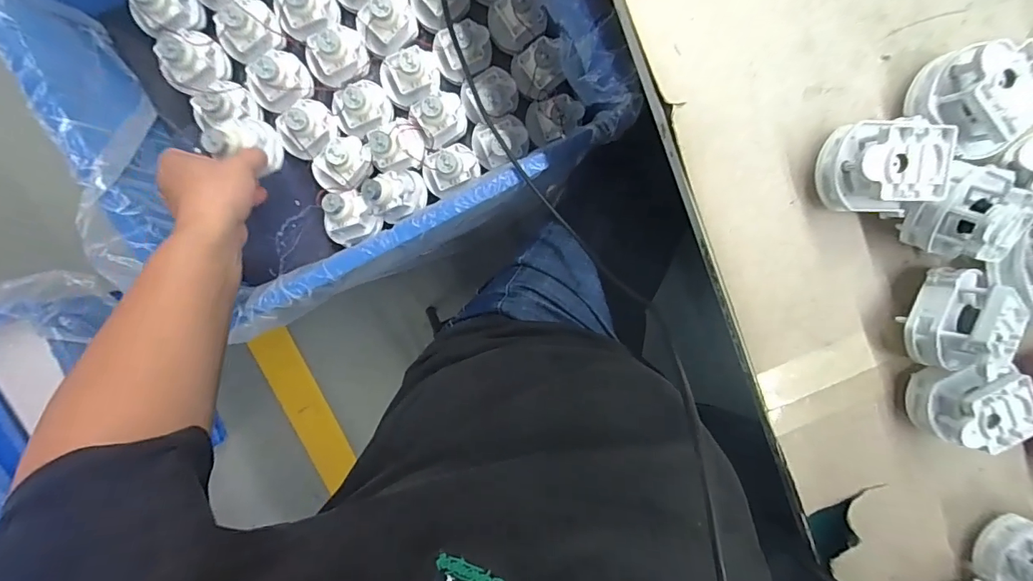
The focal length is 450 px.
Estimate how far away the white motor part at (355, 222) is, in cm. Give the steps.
Opposite edges: (323, 219), (382, 219)
Real size ≈ 7.2 cm
Size in the image = 382 − 323 = 59 px
Depth = focal length × real size / size in the image = 450 × 7.2 / 59 = 54.9 cm
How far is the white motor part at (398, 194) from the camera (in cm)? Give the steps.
Opposite edges: (369, 207), (423, 179)
Real size ≈ 7.4 cm
Size in the image = √((423 − 369)² + (207 − 179)²) = 61 px
Depth = focal length × real size / size in the image = 450 × 7.4 / 61 = 54.6 cm
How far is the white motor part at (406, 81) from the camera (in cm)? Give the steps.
Opposite edges: (381, 86), (434, 56)
Real size ≈ 7.2 cm
Size in the image = √((434 − 381)² + (86 − 56)²) = 61 px
Depth = focal length × real size / size in the image = 450 × 7.2 / 61 = 53.1 cm
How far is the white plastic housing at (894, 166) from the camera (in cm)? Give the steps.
Opposite edges: (814, 165), (951, 165)
Real size ≈ 8.8 cm
Size in the image = 951 − 814 = 137 px
Depth = focal length × real size / size in the image = 450 × 8.8 / 137 = 28.9 cm
